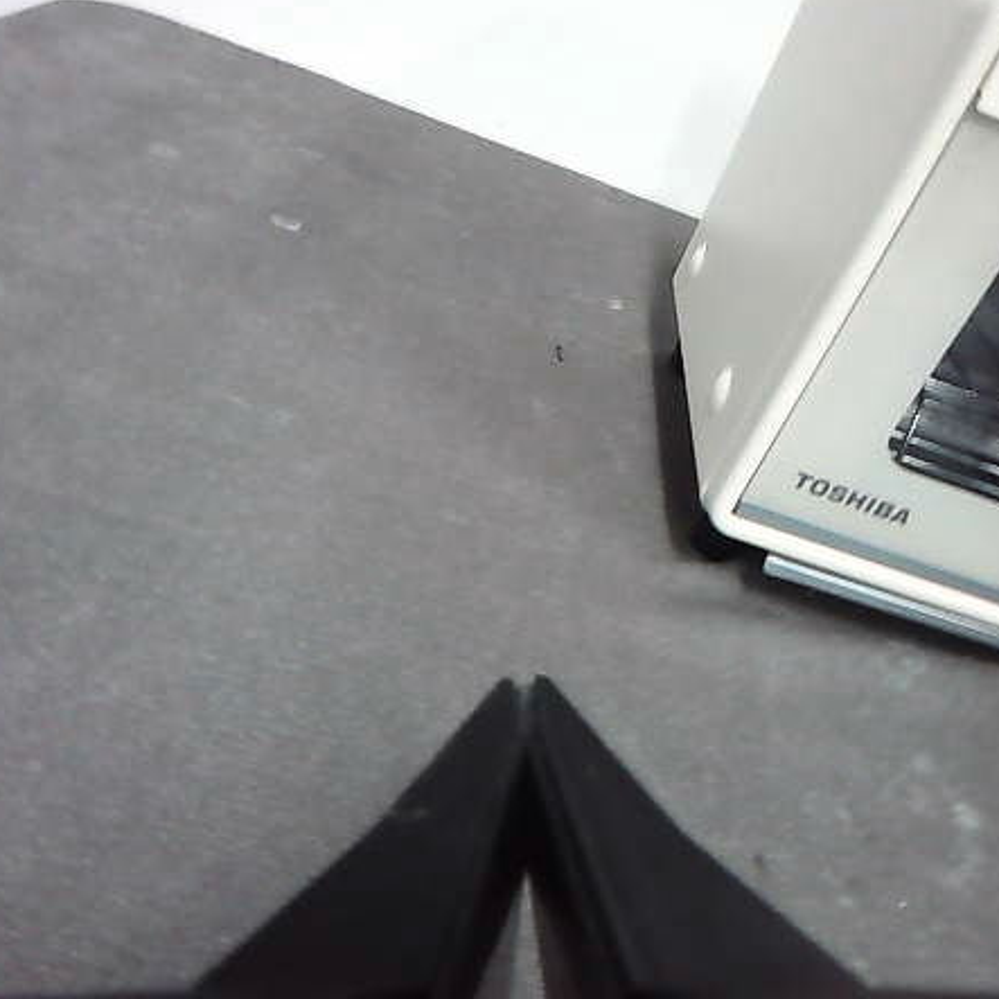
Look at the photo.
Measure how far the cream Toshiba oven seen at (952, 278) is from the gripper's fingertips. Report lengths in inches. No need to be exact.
9 inches

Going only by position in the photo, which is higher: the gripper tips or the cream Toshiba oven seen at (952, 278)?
the cream Toshiba oven seen at (952, 278)

